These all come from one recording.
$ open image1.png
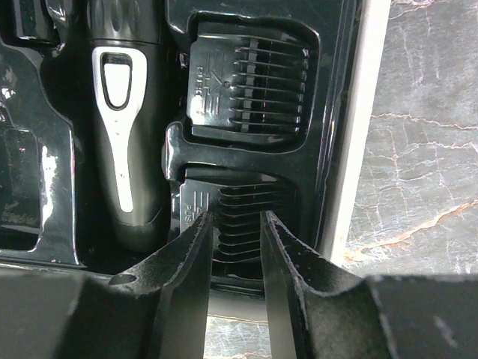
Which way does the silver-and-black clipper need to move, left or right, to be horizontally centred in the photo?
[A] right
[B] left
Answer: [A]
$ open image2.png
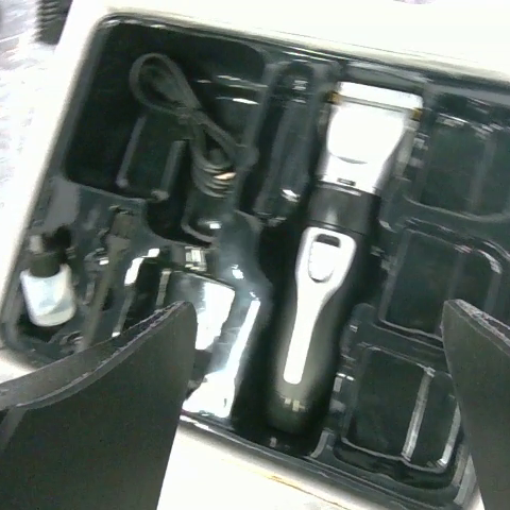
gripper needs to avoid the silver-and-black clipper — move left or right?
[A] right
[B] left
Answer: [B]
